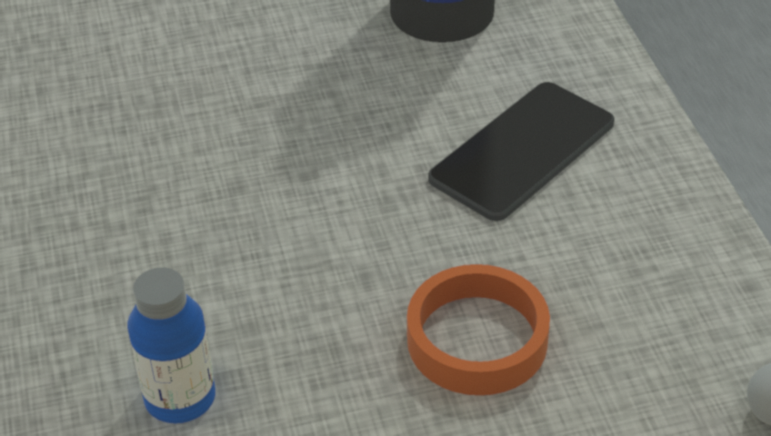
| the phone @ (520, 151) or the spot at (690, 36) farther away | spot at (690, 36) |
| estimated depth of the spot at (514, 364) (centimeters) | 89.7 |
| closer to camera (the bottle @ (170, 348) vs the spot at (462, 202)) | bottle @ (170, 348) |
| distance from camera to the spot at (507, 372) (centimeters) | 89.9 |
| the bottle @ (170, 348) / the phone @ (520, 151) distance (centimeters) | 33.7 |
